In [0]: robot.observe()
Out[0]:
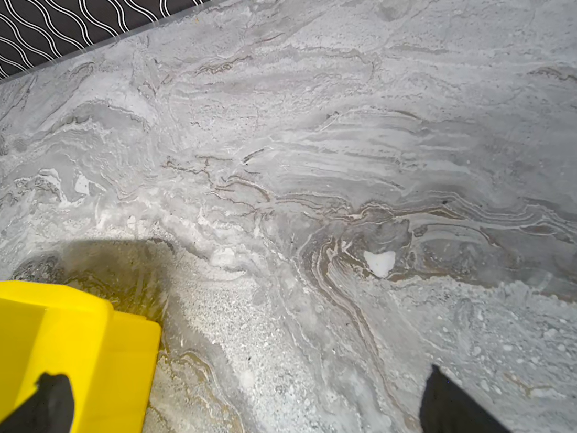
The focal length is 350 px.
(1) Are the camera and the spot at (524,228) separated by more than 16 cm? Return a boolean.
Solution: true
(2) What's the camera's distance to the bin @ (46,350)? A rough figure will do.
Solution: roughly 34 cm
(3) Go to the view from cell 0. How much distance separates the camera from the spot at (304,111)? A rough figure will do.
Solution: roughly 32 cm
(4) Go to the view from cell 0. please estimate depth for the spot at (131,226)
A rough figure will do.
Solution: roughly 36 cm
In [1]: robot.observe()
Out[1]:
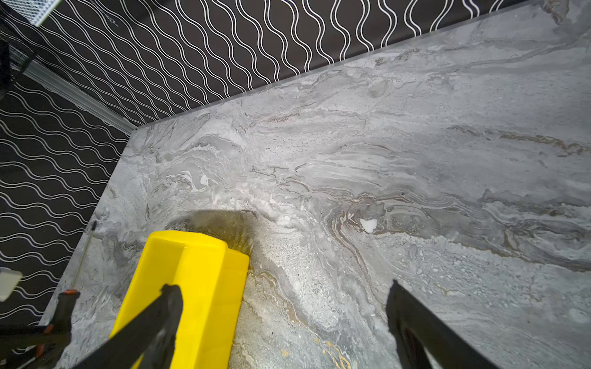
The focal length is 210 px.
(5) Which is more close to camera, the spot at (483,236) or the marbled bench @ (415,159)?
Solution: the spot at (483,236)
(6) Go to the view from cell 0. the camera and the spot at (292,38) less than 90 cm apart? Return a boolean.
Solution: true
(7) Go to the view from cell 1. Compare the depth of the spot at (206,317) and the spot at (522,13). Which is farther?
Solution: the spot at (522,13)
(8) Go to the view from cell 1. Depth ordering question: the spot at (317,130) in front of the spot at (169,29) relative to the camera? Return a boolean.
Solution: true
